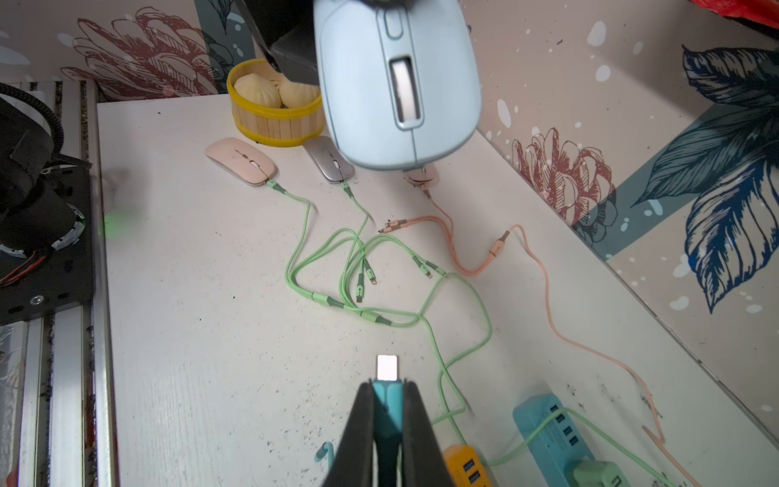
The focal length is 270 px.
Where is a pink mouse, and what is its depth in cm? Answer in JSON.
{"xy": [241, 163], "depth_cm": 43.1}
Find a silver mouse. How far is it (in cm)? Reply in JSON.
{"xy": [328, 163], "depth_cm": 46.4}
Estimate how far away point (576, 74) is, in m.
0.510
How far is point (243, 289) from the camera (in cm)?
34.1
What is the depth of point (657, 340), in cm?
44.1
